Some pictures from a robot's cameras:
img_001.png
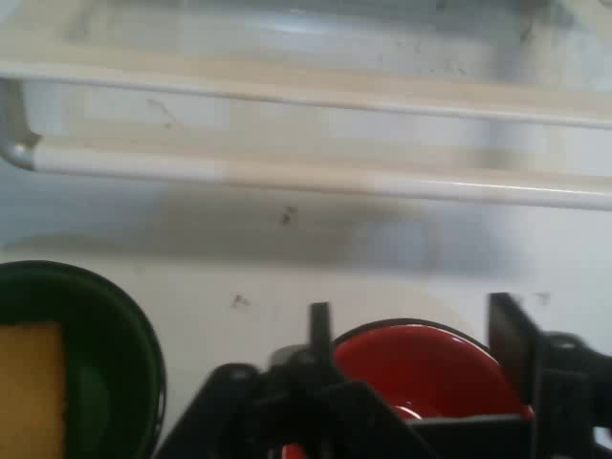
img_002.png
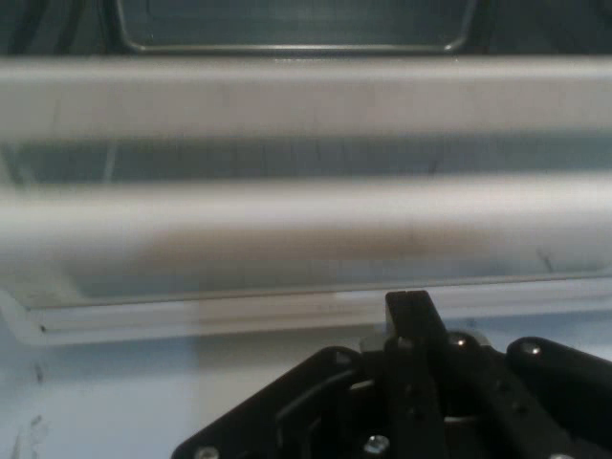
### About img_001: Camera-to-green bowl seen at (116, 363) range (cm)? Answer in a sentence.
The depth is 34.7 cm.

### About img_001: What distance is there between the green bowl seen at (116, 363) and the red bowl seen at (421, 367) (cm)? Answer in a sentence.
They're about 18.4 cm apart.

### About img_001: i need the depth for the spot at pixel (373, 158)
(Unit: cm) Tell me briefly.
Roughly 45.1 cm from the viewpoint.

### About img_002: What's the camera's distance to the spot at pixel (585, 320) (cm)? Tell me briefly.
About 44.2 cm from the camera.

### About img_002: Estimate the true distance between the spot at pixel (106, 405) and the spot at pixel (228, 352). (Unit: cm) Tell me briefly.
8.7 cm or so.

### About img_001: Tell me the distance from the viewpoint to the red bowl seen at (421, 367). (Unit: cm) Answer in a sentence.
I'd say 35.7 cm.

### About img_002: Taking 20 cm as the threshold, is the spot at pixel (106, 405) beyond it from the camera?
yes

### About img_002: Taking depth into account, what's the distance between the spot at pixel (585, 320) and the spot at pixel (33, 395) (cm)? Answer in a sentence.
The distance is about 39.8 cm.

